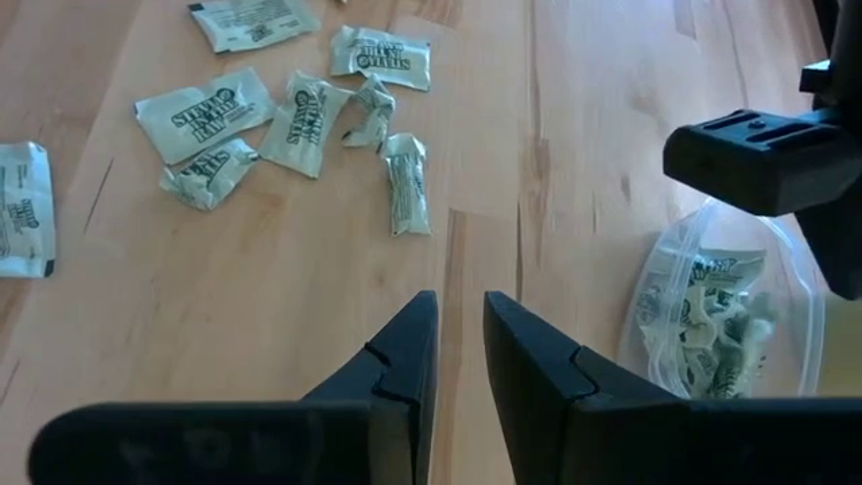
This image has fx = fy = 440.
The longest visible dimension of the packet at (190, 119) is 0.061 m.
